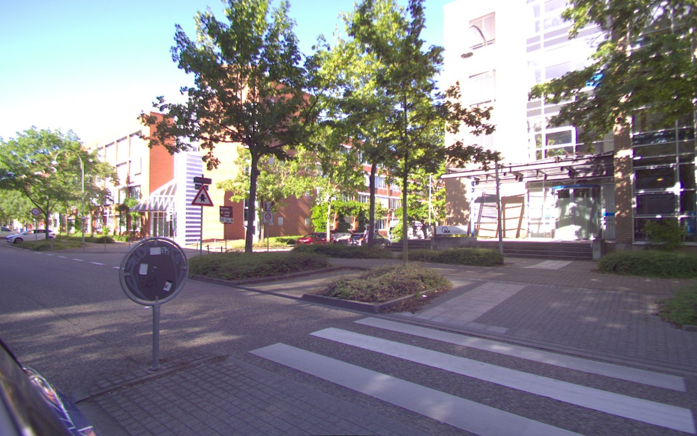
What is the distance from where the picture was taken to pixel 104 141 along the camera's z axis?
2113 inches

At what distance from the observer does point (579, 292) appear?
784 centimetres

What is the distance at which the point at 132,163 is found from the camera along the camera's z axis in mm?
45874

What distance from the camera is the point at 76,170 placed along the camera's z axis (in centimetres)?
3655

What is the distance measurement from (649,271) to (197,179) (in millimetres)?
34255

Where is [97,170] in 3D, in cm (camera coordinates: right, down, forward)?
(-2811, -515, 4135)

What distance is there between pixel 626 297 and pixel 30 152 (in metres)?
42.5

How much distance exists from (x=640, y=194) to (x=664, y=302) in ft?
29.2

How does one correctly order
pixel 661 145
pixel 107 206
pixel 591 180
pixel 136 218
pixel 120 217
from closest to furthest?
pixel 661 145 < pixel 591 180 < pixel 136 218 < pixel 120 217 < pixel 107 206

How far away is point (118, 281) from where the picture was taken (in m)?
11.1

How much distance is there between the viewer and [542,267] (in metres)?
12.1

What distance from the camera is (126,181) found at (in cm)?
4743

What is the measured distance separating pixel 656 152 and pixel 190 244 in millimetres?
34107

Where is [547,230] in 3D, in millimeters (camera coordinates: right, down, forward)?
(11507, 775, 20353)

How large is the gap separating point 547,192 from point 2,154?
1663 inches

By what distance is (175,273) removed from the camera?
13741mm

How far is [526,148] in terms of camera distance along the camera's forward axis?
21094 mm

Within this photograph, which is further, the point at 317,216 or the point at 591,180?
the point at 317,216

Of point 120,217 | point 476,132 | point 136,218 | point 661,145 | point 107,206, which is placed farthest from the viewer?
point 107,206

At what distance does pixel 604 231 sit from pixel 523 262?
7.75 m

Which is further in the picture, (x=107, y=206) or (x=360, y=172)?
(x=107, y=206)

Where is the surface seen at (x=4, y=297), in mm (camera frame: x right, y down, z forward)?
(-7373, 1716, 7897)

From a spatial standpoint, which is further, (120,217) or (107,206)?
(107,206)
